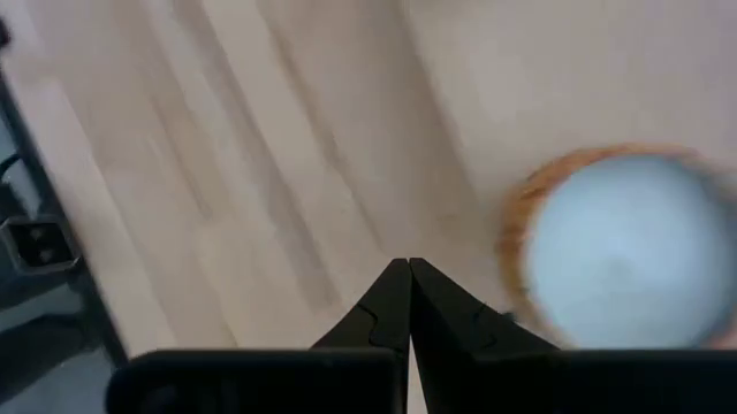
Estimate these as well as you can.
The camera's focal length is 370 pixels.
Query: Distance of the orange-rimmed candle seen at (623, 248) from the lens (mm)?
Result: approx. 95 mm
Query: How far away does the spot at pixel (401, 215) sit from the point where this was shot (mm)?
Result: approx. 283 mm
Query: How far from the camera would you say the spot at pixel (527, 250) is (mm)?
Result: approx. 98 mm
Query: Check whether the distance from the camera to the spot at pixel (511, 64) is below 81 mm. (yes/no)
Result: no
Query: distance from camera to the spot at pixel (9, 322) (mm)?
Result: approx. 323 mm
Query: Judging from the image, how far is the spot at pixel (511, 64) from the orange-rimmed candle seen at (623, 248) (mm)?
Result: approx. 71 mm
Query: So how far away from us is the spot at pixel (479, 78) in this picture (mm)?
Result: approx. 130 mm
